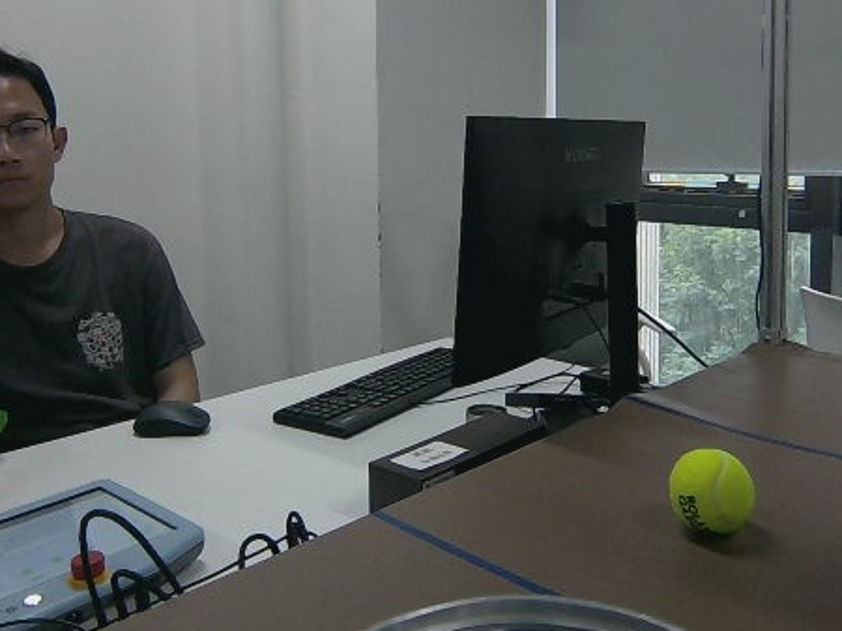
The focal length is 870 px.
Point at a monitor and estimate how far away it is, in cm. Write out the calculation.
Position in the image: (543, 178)
Edge pixels: (544, 354), (553, 118)
Apparent size = √((553 - 544)² + (354 - 118)²) = 236 px
True size ≈ 31.3 cm
Distance = focal length × true size / apparent size = 870 × 31.3 / 236 = 115.4 cm
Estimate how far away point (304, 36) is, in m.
2.491
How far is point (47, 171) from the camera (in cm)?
140.9
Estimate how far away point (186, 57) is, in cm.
251.1
